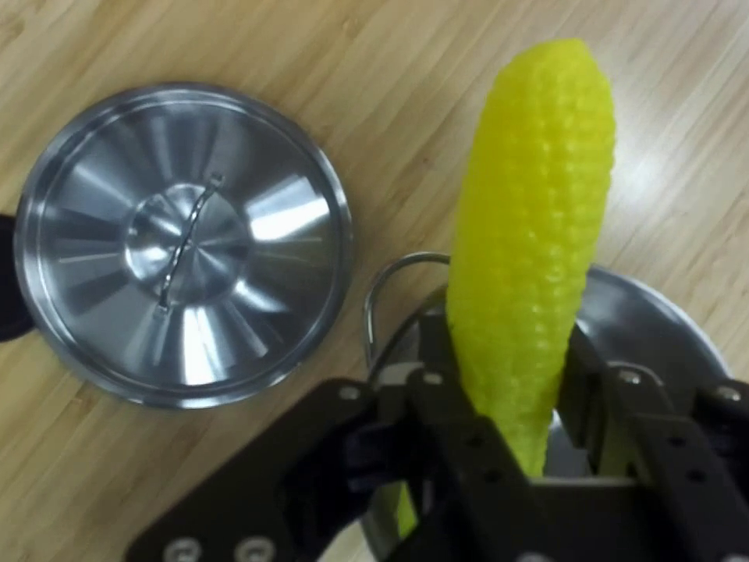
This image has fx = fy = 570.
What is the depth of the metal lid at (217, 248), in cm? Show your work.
Physical size ≈ 12.1 cm
Opposite edges: (17, 226), (350, 263)
Apparent size = √((350 − 17)² + (263 − 226)²) = 335 px
Distance from the camera = focal length × physical size ÷ apparent size = 570 × 12.1 ÷ 335 = 20.6 cm
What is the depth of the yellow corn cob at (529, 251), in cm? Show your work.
Physical size ≈ 3.3 cm
Opposite edges: (456, 234), (589, 266)
Apparent size = √((589 − 456)² + (266 − 234)²) = 137 px
Distance from the camera = focal length × physical size ÷ apparent size = 570 × 3.3 ÷ 137 = 13.7 cm
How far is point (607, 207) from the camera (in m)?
0.235
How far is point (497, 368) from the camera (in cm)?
14.4
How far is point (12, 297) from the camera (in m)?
0.212
